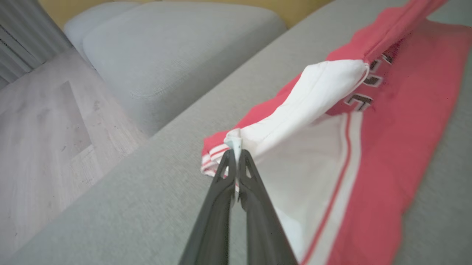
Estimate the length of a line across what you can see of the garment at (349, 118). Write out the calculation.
True span ≈ 14.5 cm
Edges: (311, 65), (410, 202)
Span in pixels = √((410 - 311)² + (202 - 65)²) = 169 px
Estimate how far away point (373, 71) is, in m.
0.217
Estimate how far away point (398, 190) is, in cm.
14.4
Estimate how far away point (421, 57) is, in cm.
22.0
